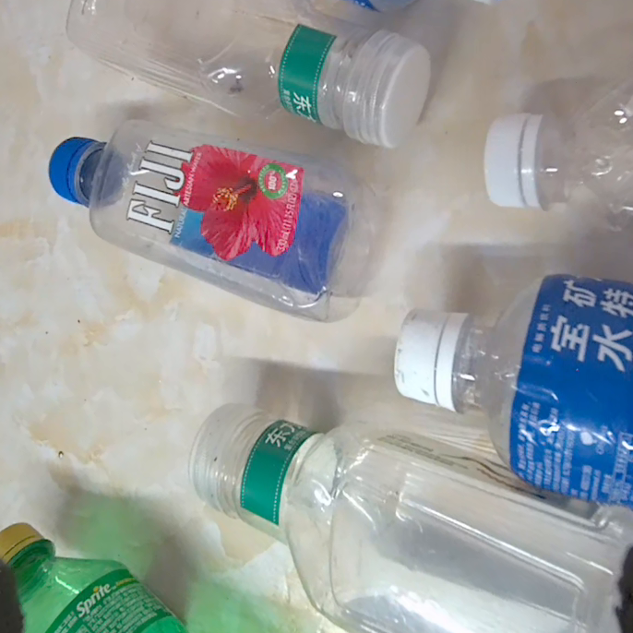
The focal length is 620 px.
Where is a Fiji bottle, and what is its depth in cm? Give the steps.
Location: (242, 215)
Edges: (192, 274), (230, 140)
Span in the image = sqrt((230 - 192)**2 + (274 - 140)**2) = 139 px
Real span ~ 5.2 cm
Distance from the camera = focal length * real span / span in the image = 620 * 5.2 / 139 = 23.2 cm
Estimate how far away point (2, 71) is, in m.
0.392
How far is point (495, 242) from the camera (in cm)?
24.5
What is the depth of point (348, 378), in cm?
26.8
